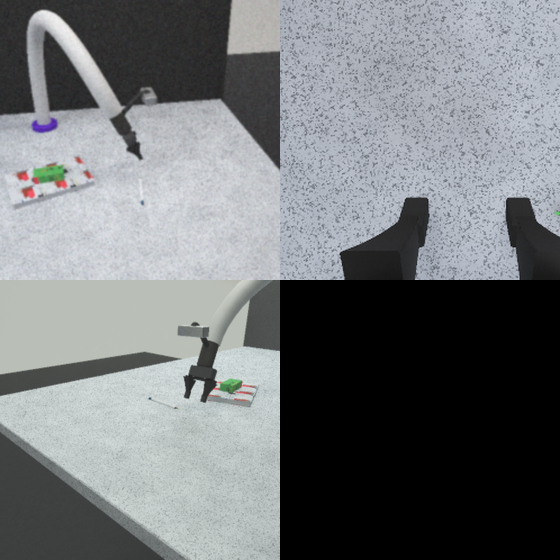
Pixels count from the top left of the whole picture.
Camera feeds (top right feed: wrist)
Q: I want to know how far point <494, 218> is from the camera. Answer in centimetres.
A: 19.6
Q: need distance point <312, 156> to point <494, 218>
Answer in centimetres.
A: 12.2
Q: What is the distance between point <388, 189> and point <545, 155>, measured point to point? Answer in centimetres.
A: 10.1
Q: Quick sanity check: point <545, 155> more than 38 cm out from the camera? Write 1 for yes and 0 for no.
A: 0
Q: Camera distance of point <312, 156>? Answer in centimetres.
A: 21.6
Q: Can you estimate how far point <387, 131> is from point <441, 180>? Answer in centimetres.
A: 4.6
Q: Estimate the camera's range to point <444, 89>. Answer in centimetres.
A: 20.3
